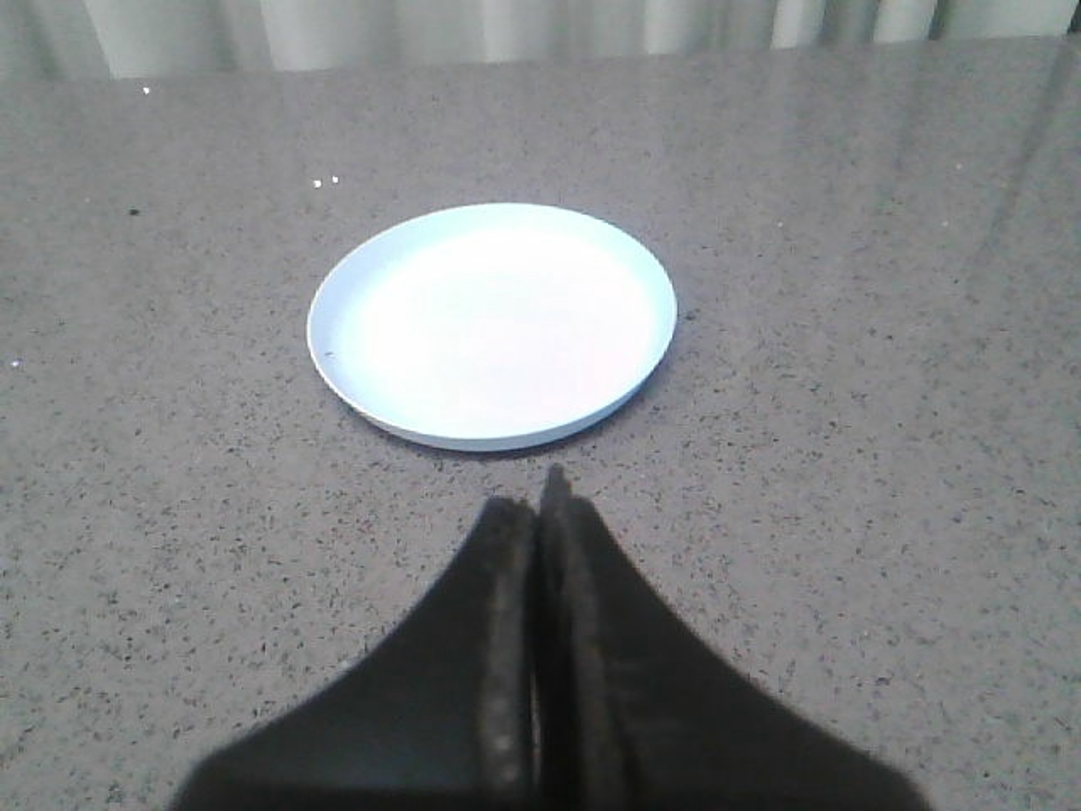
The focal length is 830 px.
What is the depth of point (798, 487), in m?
0.35
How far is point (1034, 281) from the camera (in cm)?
44.3
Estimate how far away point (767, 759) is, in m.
0.06
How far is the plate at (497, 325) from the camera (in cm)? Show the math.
Real span ≈ 18.2 cm
Opposite edges: (308, 326), (673, 326)
Span in the image = 673 - 308 = 365 px
Distance = focal length × real span / span in the image = 830 × 18.2 / 365 = 41.4 cm
